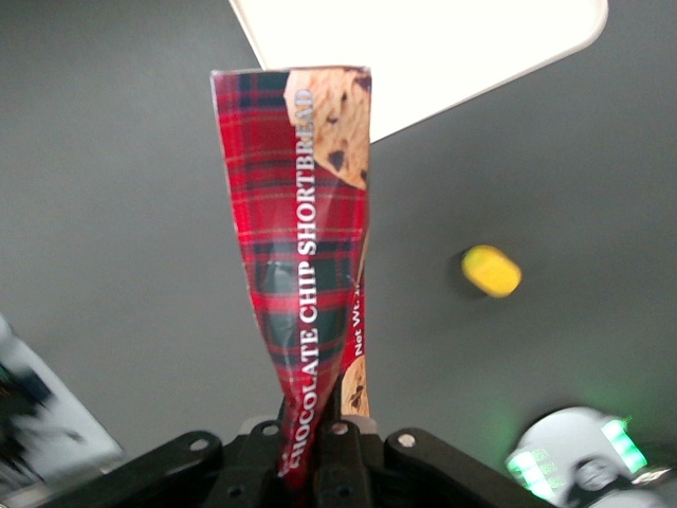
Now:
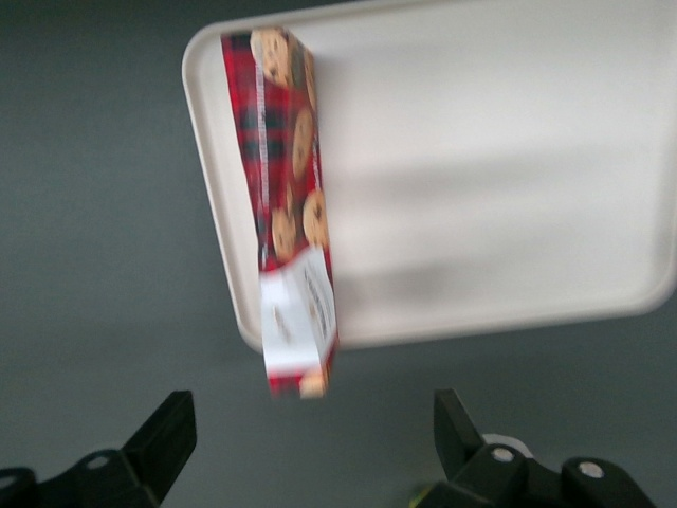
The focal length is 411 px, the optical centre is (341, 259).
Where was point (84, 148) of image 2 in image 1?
[160, 49]
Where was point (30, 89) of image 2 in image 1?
[114, 17]
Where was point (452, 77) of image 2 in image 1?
out of view
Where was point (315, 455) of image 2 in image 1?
[385, 233]
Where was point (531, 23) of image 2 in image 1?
out of view
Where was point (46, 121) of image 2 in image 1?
[130, 37]
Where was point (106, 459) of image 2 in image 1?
on the gripper
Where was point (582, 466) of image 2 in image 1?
on the gripper
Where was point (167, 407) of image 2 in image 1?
on the gripper
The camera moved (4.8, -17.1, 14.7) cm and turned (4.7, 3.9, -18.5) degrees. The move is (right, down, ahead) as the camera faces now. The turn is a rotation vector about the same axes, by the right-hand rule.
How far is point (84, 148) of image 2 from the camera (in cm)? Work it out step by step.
Same point in image 1: (160, 49)
Lens distortion: small
Without the rotation = (160, 49) rotated by (-4.7, -3.9, 18.5) degrees = (205, 35)
Shift in x = 205 - 84 = 121 px
Pixels from centre = 205 - 341 = -136 px
Depth = (focal length · move right - pixels from centre · move ahead) / shift = (411 · 4.8 - (-136) · 14.7) / 121 = (1972.8 - (-1999.2)) / 121 = 3972 / 121 = 32.8 cm
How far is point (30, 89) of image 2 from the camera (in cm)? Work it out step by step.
Same point in image 1: (114, 17)
Lens distortion: small
Without the rotation = (114, 17) rotated by (-4.7, -3.9, 18.5) degrees = (173, -9)
Shift in x = 173 - 30 = 143 px
Pixels from centre = 173 - 341 = -168 px
Depth = (focal length · move right - pixels from centre · move ahead) / shift = (411 · 4.8 - (-168) · 14.7) / 143 = (1972.8 - (-2469.6)) / 143 = 4442.4 / 143 = 31.1 cm
